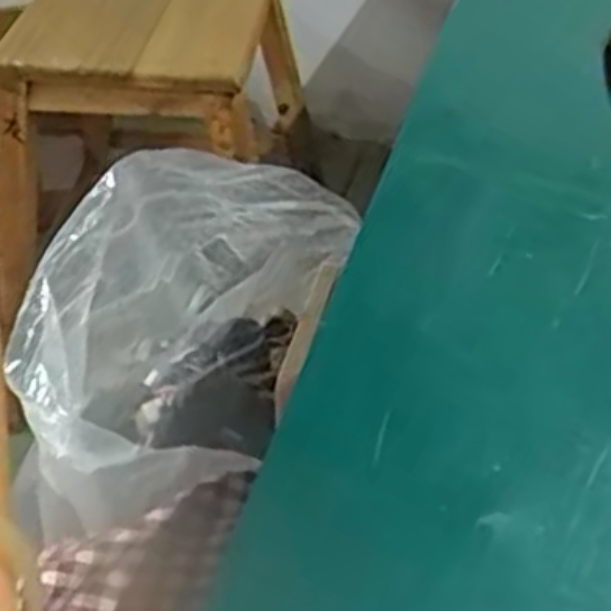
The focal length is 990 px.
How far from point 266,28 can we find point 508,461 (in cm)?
104.6

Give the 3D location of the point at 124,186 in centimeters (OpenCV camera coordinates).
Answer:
(-11.1, -7.3, 59.9)

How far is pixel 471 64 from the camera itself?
1.521m

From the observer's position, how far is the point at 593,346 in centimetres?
37.0

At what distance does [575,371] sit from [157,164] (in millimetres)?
349

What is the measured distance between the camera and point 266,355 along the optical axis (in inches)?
23.14

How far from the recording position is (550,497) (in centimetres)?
31.6

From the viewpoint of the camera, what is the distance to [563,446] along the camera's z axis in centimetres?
33.5

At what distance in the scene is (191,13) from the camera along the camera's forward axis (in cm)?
127.1

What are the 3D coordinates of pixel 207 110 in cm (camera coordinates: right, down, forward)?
(-10.2, -20.2, 100.1)

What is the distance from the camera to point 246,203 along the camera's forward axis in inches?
27.30

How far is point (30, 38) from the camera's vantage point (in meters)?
1.304

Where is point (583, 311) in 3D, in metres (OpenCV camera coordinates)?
(0.105, 0.002, 0.380)

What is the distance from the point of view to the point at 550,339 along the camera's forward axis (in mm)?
373

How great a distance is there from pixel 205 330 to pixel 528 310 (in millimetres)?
271
